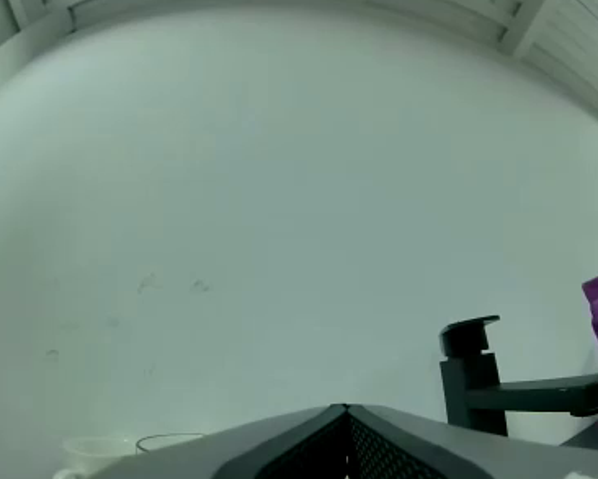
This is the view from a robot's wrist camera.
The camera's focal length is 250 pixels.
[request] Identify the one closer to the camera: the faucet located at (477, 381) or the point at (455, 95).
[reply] faucet located at (477, 381)
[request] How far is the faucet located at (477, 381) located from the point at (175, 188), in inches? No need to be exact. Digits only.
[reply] 17
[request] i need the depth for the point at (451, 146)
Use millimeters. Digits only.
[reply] 435
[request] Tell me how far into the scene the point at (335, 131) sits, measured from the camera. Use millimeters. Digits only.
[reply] 432
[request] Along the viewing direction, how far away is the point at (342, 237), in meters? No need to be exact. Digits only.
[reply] 0.31
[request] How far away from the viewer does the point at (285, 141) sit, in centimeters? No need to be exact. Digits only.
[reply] 41
